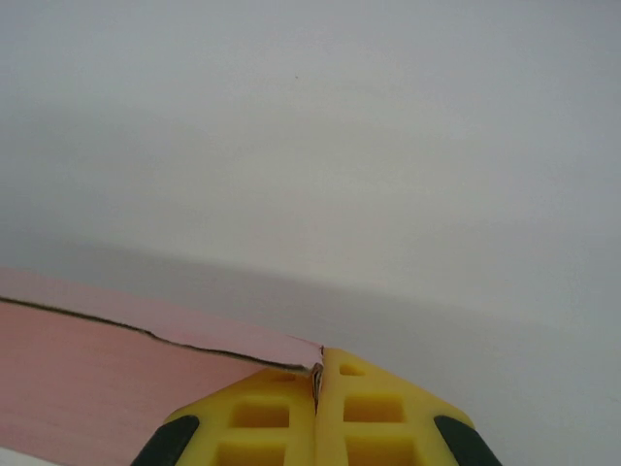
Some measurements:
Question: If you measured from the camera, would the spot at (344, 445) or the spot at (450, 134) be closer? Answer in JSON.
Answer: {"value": "spot at (344, 445)"}

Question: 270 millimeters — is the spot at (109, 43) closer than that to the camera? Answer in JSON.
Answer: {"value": false}

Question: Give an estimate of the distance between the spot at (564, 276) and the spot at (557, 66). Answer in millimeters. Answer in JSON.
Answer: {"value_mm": 218}

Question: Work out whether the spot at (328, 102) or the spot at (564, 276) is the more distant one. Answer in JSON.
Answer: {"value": "spot at (328, 102)"}

